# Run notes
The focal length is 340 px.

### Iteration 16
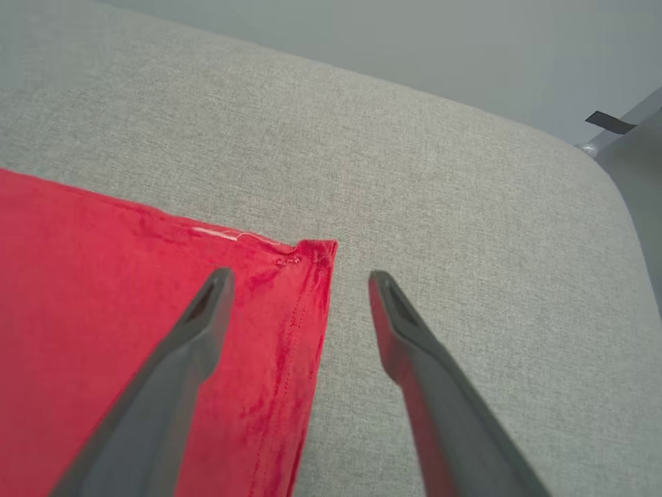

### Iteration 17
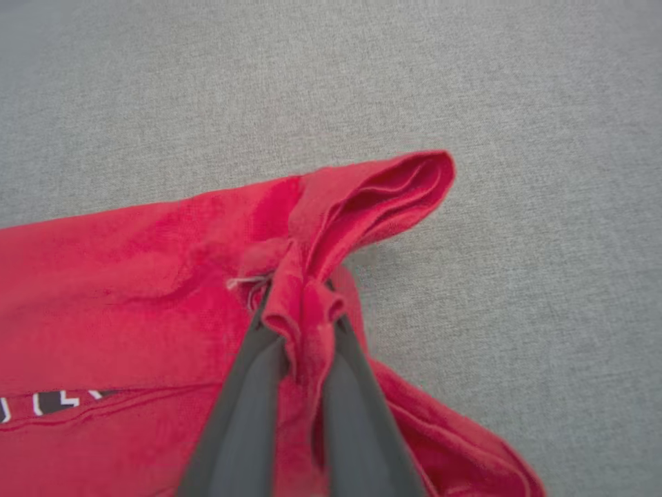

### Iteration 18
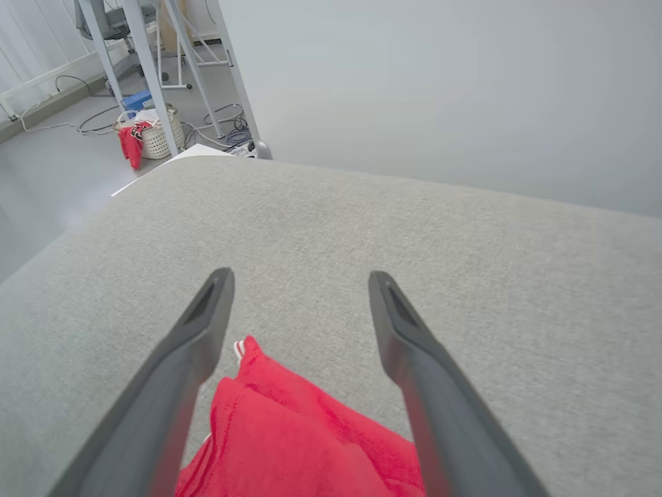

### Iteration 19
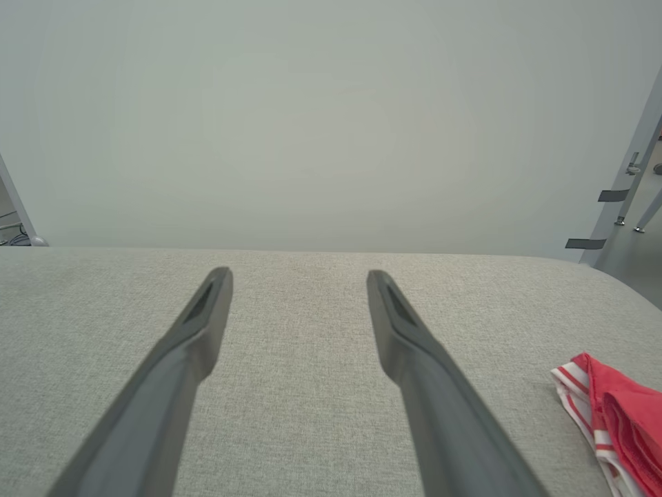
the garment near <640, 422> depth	20.6 cm.
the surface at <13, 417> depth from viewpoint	21.5 cm.
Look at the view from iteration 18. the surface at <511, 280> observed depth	29.8 cm.
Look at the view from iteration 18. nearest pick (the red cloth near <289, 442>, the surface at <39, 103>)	The red cloth near <289, 442>.
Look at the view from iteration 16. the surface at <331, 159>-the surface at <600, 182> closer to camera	The surface at <331, 159>.
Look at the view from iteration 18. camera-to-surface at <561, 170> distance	54.9 cm.
